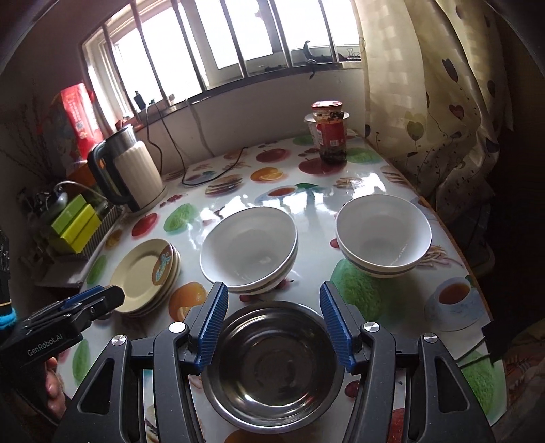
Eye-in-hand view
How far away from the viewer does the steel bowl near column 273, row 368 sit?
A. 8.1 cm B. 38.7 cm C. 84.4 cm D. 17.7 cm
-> D. 17.7 cm
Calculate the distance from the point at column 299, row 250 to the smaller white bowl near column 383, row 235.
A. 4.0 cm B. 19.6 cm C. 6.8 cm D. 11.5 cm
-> D. 11.5 cm
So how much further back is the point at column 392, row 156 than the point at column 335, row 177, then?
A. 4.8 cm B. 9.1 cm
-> B. 9.1 cm
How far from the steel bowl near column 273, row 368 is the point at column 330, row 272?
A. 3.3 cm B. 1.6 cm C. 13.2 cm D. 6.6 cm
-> C. 13.2 cm
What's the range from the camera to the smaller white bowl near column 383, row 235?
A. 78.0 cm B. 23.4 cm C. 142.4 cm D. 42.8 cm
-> B. 23.4 cm
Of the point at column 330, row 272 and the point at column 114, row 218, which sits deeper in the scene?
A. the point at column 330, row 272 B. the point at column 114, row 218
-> B. the point at column 114, row 218
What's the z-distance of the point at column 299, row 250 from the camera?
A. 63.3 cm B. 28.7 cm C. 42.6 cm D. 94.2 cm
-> B. 28.7 cm
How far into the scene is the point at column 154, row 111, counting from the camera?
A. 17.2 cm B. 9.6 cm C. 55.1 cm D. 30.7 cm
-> C. 55.1 cm
